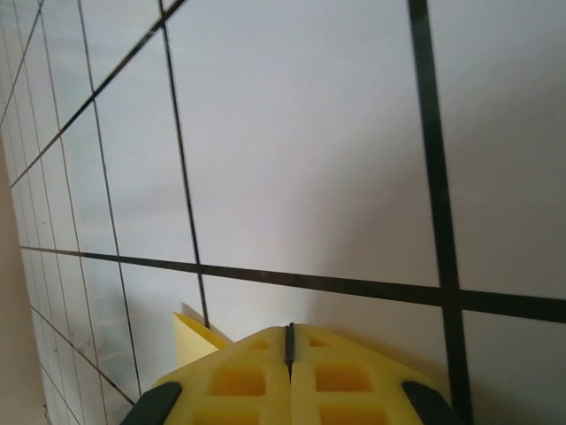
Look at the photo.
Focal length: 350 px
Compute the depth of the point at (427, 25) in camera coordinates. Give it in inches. 2.6 in or so.
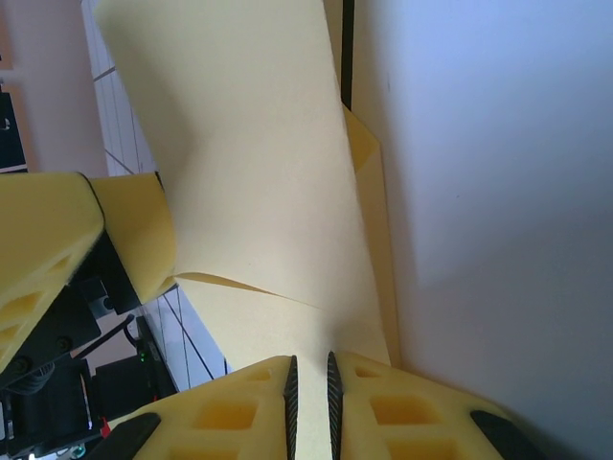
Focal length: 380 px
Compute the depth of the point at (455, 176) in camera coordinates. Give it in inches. 2.6 in or so.
